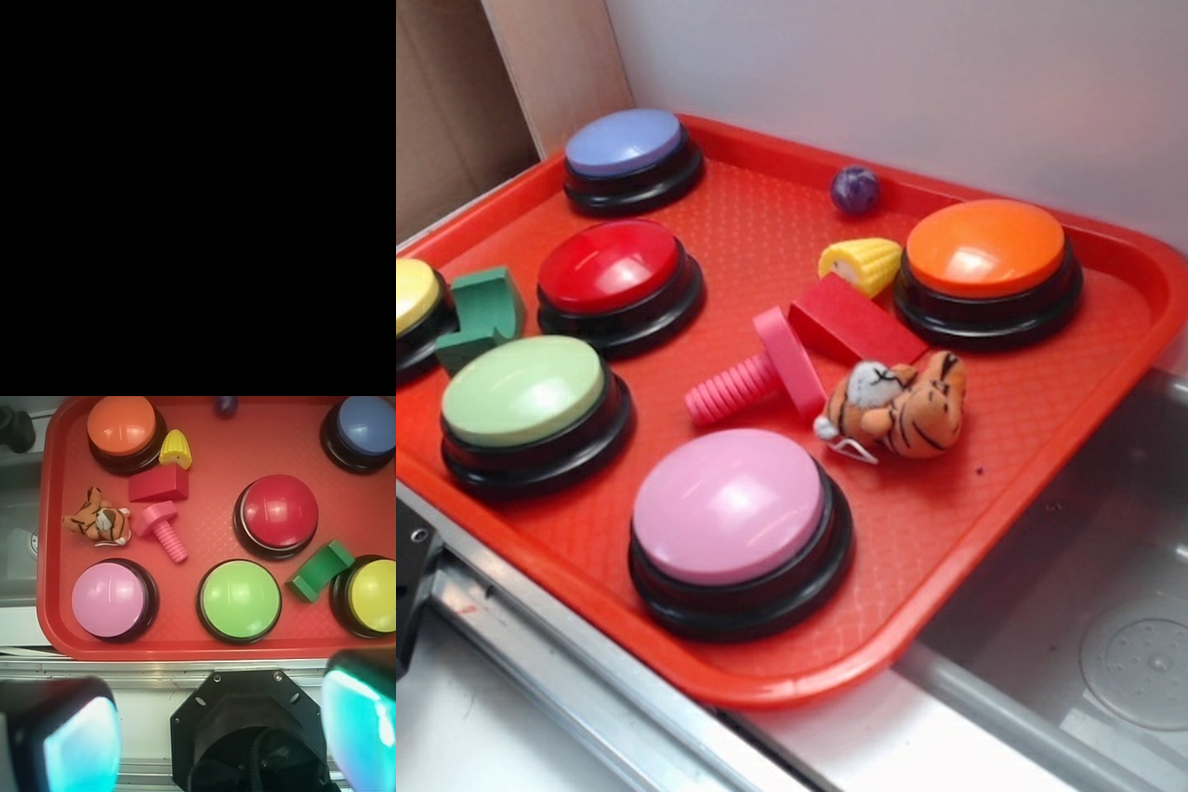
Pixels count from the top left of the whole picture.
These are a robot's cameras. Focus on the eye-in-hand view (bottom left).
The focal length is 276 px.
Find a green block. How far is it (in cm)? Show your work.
Pixel: (319, 571)
Edge pixels: (297, 594), (343, 548)
Apparent span = sqrt((343 - 297)**2 + (594 - 548)**2) = 65 px
Actual span ~ 6.6 cm
Distance from the camera = focal length * actual span / apparent span = 276 * 6.6 / 65 = 28.0 cm
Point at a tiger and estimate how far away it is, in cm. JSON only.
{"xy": [96, 518], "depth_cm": 25.9}
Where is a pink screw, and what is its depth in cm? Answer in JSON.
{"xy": [163, 531], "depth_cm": 26.8}
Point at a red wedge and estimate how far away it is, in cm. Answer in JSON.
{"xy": [160, 484], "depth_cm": 27.7}
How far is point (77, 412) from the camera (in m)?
0.292
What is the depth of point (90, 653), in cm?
27.8
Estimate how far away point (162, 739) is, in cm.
28.2
